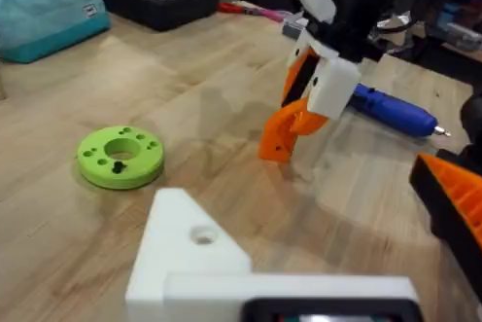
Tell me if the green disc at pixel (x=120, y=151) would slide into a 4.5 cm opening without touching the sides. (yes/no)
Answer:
no
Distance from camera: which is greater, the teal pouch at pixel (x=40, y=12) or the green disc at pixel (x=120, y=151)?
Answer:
the teal pouch
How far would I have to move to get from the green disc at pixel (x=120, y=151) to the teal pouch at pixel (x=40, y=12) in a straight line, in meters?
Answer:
0.285 m
